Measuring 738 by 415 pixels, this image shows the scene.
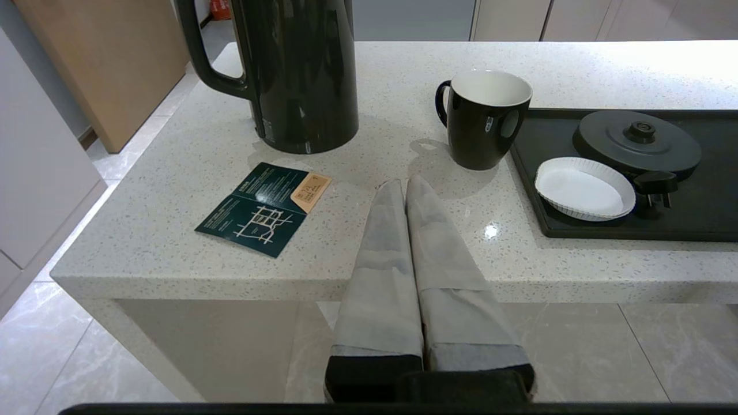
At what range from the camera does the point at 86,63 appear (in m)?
1.716

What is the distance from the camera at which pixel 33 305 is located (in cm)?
126.2

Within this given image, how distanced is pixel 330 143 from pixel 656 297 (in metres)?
0.398

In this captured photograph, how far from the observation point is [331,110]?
46.7 cm

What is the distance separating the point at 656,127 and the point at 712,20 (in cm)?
130.1

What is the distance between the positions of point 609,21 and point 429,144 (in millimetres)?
1935

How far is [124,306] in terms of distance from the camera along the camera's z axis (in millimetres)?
394

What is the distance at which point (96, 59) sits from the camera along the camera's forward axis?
5.823 ft

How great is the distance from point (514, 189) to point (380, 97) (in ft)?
0.904

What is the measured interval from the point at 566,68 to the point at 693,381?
101.6 centimetres

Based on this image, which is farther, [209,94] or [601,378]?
[601,378]

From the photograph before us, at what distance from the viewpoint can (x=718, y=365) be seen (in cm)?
108.8

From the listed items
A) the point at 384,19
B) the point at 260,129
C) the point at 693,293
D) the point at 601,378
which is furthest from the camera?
the point at 384,19

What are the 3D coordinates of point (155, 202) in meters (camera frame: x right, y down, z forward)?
(-0.242, -0.012, 0.423)

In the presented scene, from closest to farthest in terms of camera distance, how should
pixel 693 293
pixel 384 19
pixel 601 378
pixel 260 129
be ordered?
pixel 693 293
pixel 260 129
pixel 601 378
pixel 384 19

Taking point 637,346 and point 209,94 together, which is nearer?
point 209,94

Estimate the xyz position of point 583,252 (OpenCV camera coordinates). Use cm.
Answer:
(21.7, 4.0, 37.3)

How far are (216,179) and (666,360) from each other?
1343 millimetres

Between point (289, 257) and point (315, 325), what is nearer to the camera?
point (289, 257)

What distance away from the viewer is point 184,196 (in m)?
0.431

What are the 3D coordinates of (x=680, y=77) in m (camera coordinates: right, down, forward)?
(0.550, -0.237, 0.647)

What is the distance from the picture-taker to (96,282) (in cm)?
36.0

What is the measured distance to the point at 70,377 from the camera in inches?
43.20
